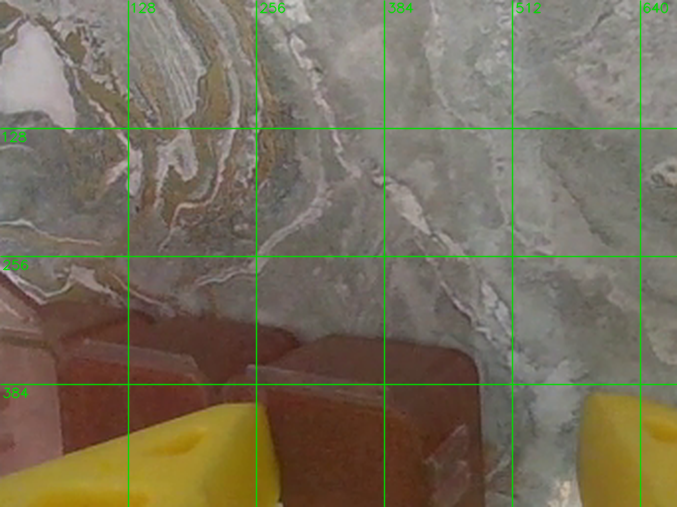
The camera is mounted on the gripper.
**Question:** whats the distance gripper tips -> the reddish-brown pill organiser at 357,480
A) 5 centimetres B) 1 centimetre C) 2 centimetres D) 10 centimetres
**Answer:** B)

